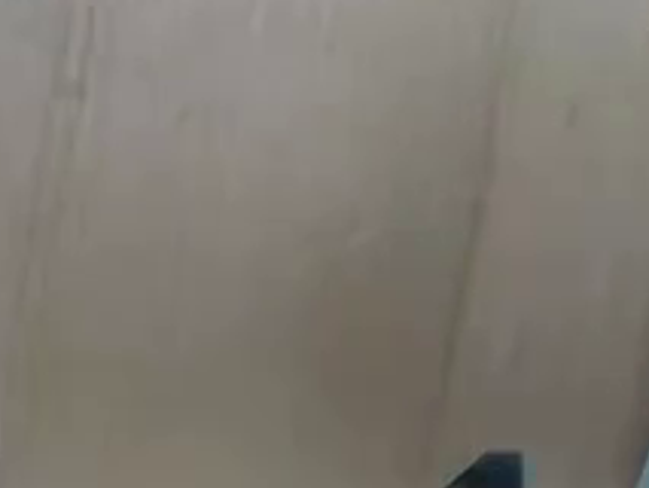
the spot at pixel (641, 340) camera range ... 10.6 cm
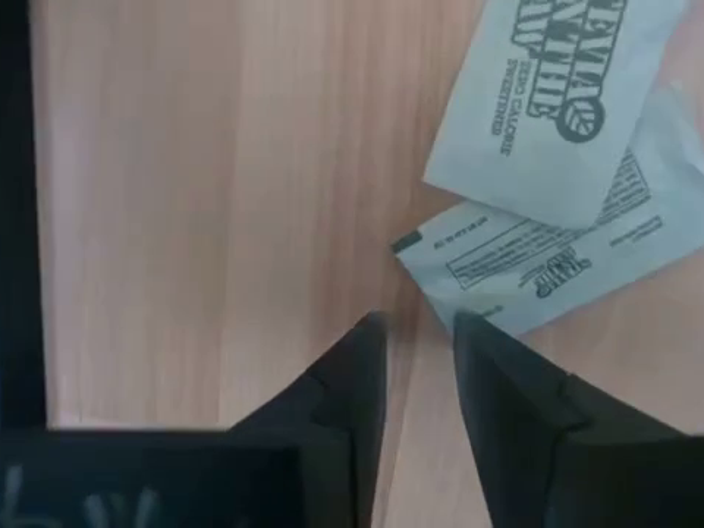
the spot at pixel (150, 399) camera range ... 12.2 cm
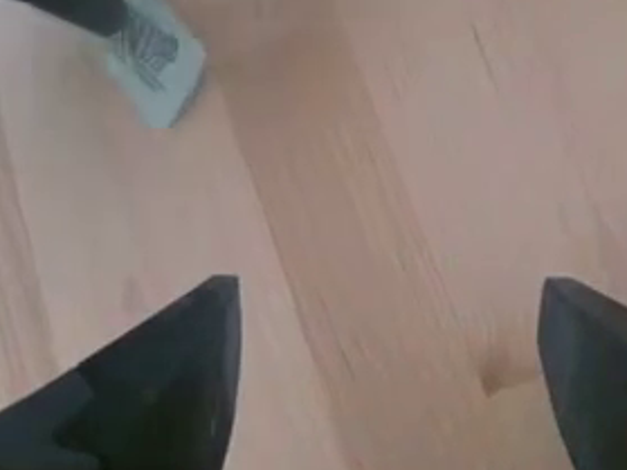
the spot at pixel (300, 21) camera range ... 24.1 cm
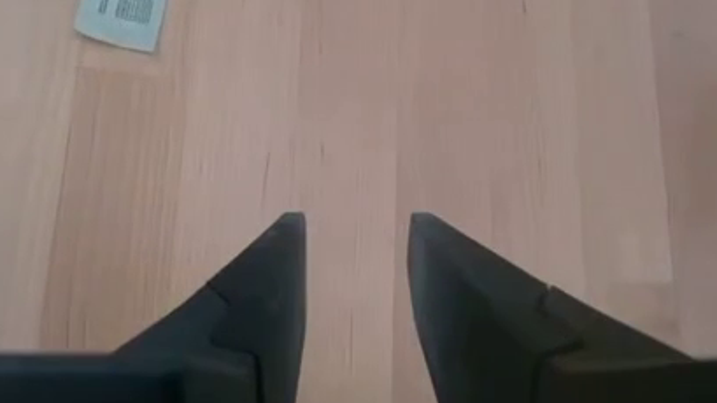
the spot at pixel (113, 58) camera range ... 22.7 cm
